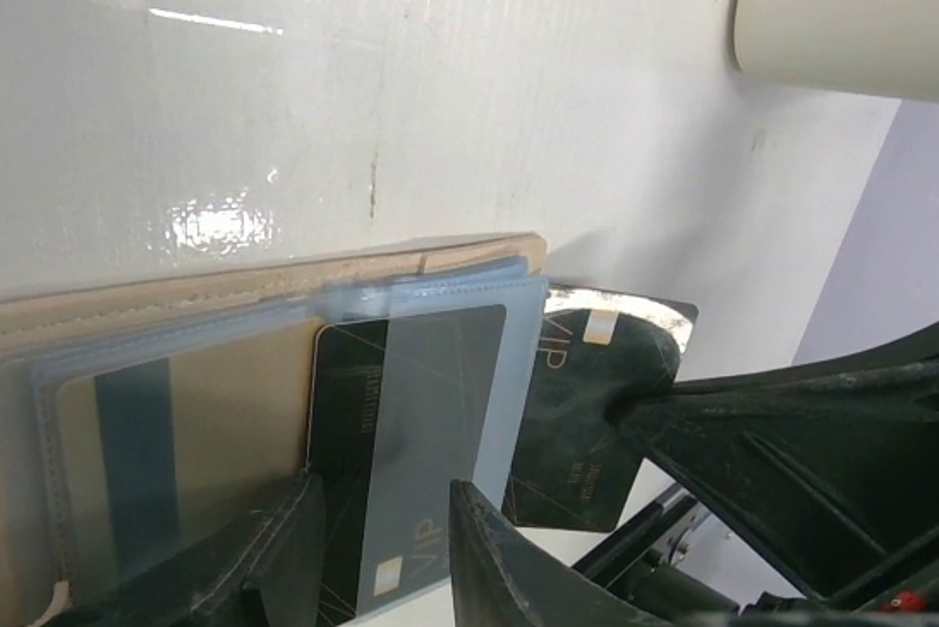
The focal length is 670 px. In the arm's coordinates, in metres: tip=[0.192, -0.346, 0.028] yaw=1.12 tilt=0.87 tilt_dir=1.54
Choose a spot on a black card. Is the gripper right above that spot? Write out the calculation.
Black card: at (400, 397)
Going straight down, the gripper lands at: (346, 464)
Gap right in the image ≈ 0.017 m
Gap up in the image ≈ 0.011 m
Image right, in the arm's axes = (cos(yaw), sin(yaw)) = (cos(1.12), sin(1.12)) = (0.436, 0.900)
Image up, in the arm's axes = (-sin(yaw), cos(yaw)) = (-0.900, 0.436)
Move = gap right × image right + gap up × image up = 0.017 × (0.436, 0.900) + 0.011 × (-0.900, 0.436) = (-0.002, 0.020) m
Target = tip + move = (0.192, -0.346) + (-0.002, 0.020) = (0.190, -0.326) m
Distance to move = √((-0.002)² + 0.020²) = 0.02010 m
Lined up (within 0.02 m)? 0.02010 ≥ 0.02, so no
